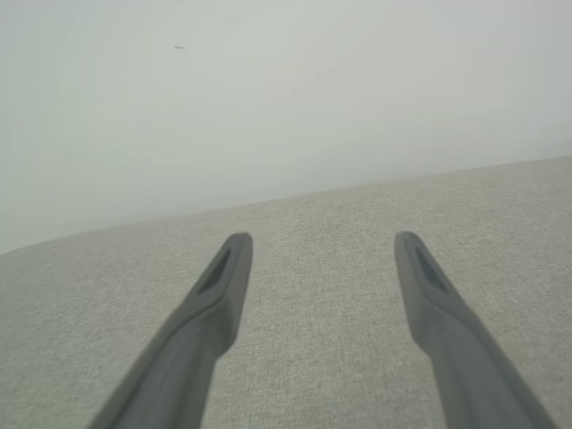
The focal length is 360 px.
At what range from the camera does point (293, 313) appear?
0.802ft

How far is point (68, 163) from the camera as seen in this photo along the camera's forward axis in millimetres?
582

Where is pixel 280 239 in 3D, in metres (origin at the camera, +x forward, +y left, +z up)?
(0.333, 0.004, -0.022)

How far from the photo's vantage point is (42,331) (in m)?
0.288

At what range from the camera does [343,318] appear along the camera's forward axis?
23.0 cm

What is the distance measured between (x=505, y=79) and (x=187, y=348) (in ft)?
1.926

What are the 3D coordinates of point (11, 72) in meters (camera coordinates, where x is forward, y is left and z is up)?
(0.519, 0.366, 0.190)

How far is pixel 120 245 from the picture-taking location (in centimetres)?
39.1

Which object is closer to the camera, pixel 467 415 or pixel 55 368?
pixel 467 415

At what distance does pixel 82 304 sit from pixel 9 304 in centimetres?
8.2

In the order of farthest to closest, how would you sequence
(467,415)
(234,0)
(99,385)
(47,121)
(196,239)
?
(47,121) → (234,0) → (196,239) → (99,385) → (467,415)

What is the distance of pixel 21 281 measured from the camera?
369 mm

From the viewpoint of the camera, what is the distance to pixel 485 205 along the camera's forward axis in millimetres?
312

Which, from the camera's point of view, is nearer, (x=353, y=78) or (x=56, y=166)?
(x=353, y=78)

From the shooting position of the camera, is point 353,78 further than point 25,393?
Yes

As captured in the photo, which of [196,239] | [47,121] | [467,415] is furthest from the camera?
[47,121]

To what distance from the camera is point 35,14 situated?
0.482 m

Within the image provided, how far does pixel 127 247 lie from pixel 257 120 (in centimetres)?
25.7

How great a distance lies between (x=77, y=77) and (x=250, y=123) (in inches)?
9.25

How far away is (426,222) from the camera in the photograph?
0.999ft

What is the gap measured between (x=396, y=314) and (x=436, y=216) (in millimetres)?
128

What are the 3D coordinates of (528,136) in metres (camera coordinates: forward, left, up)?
(0.532, -0.394, 0.128)
